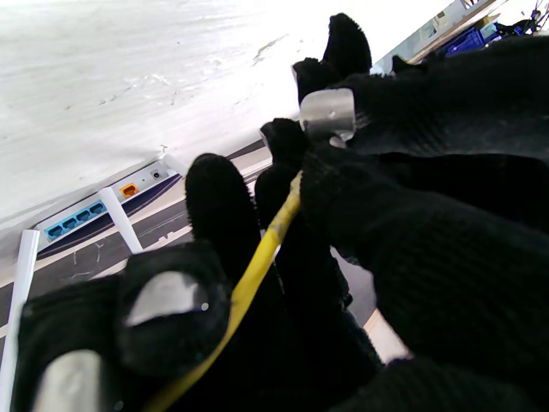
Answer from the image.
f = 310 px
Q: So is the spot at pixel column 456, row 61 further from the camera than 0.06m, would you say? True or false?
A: True
